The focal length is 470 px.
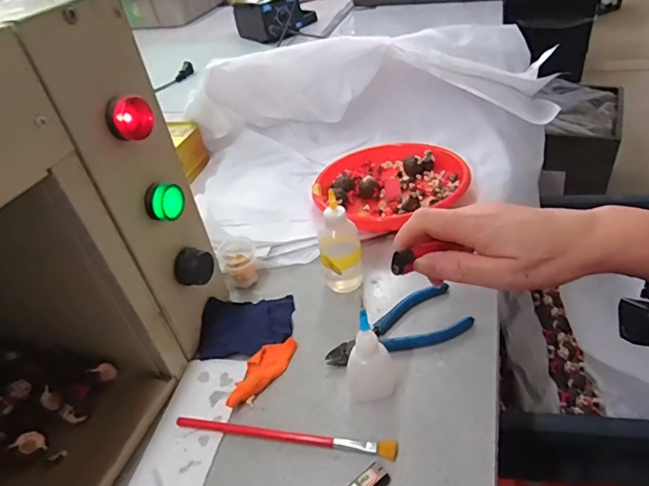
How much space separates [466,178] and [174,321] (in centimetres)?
35.1

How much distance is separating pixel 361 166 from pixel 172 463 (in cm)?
40.8

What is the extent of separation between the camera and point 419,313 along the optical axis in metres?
0.42

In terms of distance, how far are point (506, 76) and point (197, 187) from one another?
0.45 m

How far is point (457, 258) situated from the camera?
0.32m

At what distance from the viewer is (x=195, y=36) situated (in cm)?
125.0

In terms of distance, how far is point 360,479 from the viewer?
30.8 centimetres

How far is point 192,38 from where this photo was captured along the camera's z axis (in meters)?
1.24

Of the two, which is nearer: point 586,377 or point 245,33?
point 586,377

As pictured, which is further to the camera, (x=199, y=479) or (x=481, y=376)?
(x=481, y=376)

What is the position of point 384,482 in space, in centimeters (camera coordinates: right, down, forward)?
(4.0, 15.9, 31.0)

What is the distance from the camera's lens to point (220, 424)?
35.7cm

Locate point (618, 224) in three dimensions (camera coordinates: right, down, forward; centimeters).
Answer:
(19.1, -1.2, 30.0)

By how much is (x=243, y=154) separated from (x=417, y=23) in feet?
2.79

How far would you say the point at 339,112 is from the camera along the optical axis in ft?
2.25

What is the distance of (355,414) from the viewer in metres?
0.35

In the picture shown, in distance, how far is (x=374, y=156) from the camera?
621 mm

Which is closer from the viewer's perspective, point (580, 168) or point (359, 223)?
point (359, 223)

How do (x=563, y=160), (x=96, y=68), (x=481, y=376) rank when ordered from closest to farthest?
1. (x=96, y=68)
2. (x=481, y=376)
3. (x=563, y=160)

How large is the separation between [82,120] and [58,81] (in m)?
0.03

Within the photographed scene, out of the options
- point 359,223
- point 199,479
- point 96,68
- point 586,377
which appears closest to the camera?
point 96,68

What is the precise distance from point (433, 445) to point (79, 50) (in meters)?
0.34

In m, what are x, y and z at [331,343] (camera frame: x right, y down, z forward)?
(0.006, 0.088, 0.413)
